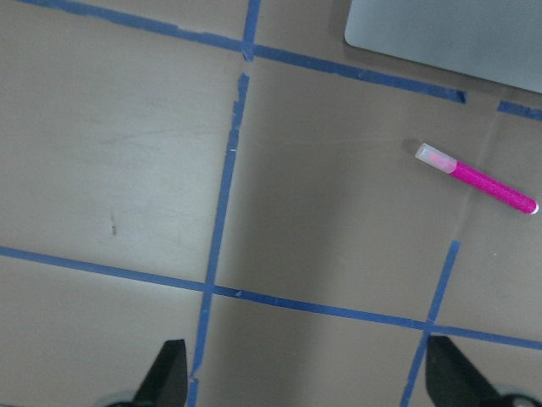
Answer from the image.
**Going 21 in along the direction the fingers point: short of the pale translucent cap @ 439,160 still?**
nope

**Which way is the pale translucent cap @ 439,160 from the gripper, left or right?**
Hmm, right.

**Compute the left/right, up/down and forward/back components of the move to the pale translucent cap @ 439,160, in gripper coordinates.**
You'd move 5.9 in to the right, 3.0 in up and 9.1 in forward.

